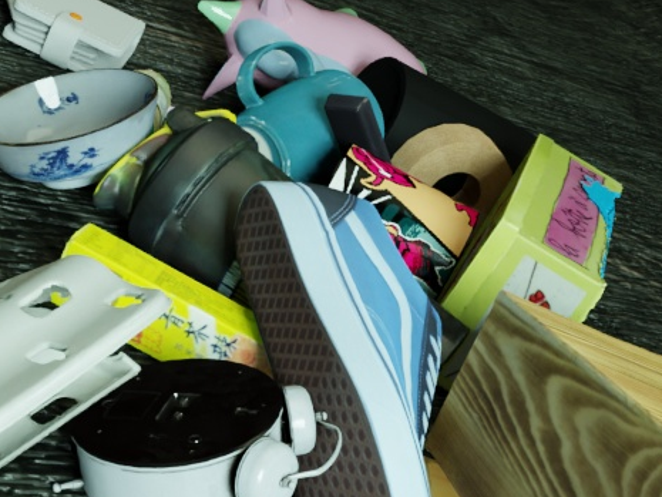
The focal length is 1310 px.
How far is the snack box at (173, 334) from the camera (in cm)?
70.1
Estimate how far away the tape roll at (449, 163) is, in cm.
97.6
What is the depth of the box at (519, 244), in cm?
87.5
